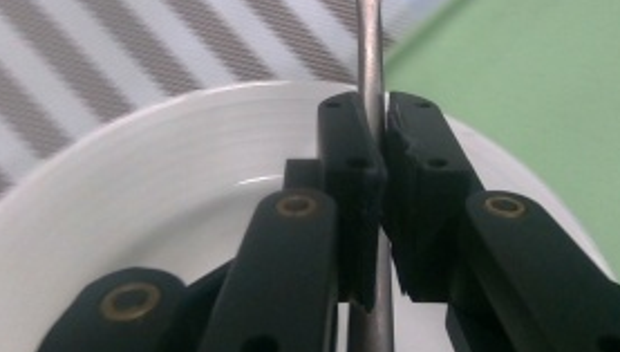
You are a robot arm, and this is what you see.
Prompt: What depth would a depth sensor at the camera report for pixel (175, 252)?
Response: Approximately 14.8 centimetres.

Prompt: How much more distant than pixel (180, 297) is pixel (495, 128)?
Response: Around 11.7 centimetres deeper.

Prompt: whats closer to the camera pixel (301, 297) or pixel (410, 142)
Response: Pixel (301, 297).

Prompt: Tell me the distance between the camera and pixel (471, 32).
Response: Pixel (471, 32) sits about 18.8 centimetres away.

